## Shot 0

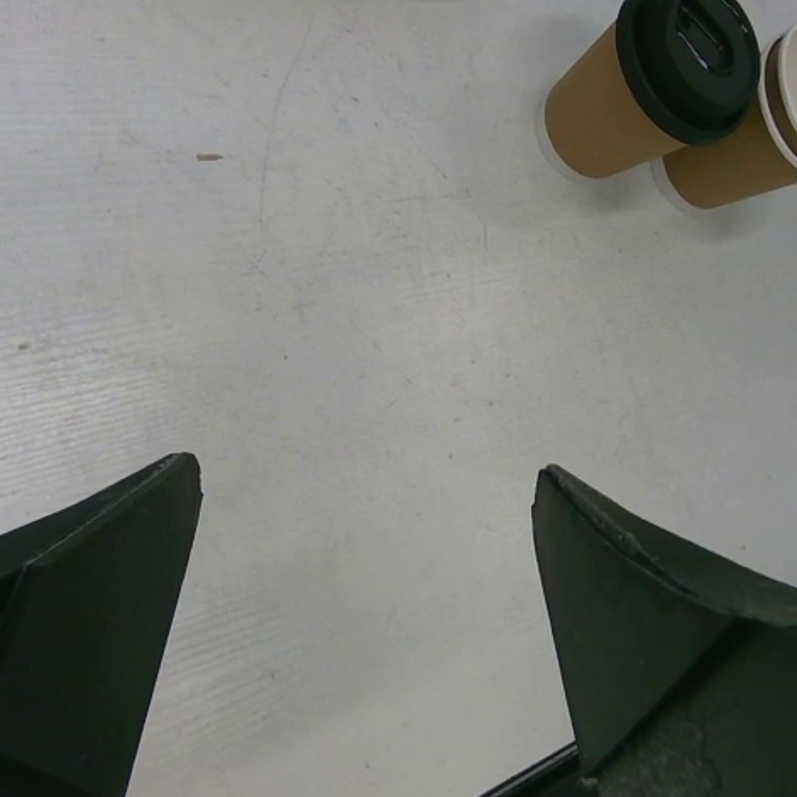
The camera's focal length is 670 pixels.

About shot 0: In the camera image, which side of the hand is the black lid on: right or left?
right

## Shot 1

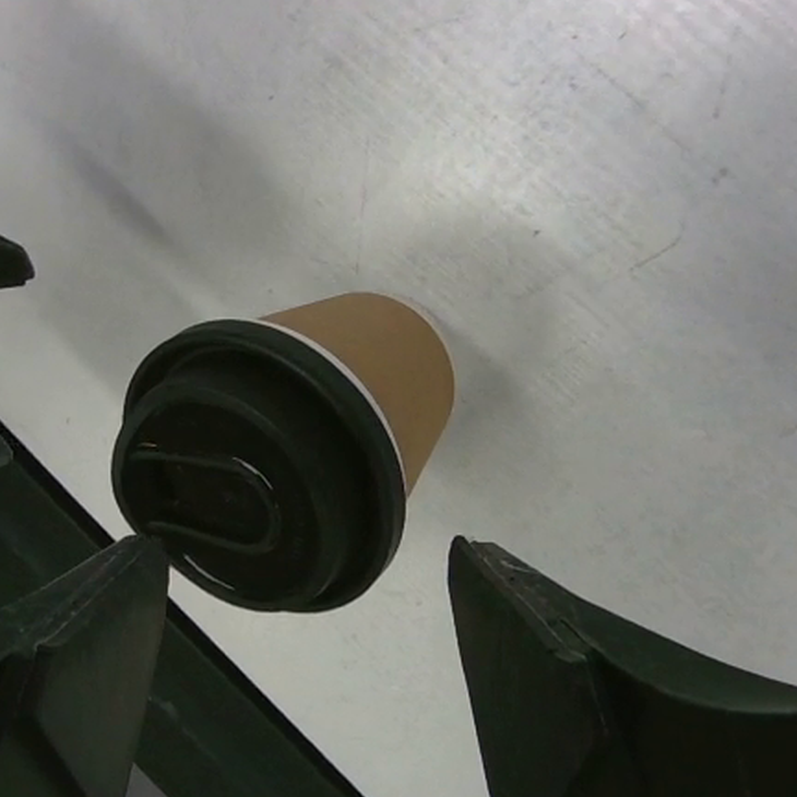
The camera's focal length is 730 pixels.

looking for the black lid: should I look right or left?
left

